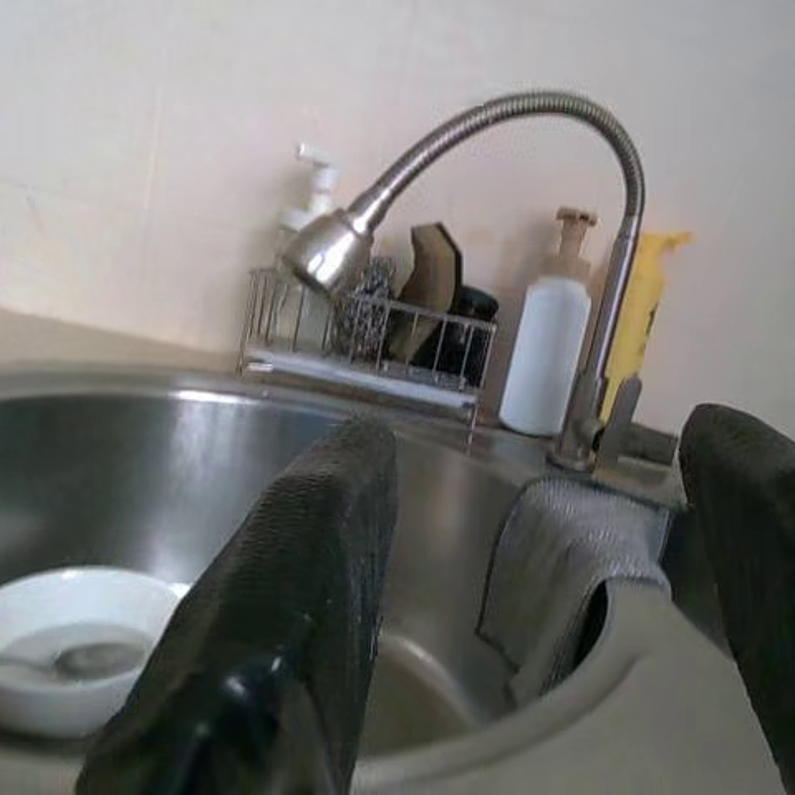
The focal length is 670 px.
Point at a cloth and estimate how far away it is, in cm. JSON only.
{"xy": [563, 572], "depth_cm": 38.2}
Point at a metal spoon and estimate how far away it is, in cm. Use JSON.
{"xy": [53, 663], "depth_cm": 39.5}
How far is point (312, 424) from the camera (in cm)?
51.4
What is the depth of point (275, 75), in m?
0.569
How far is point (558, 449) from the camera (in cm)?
52.8
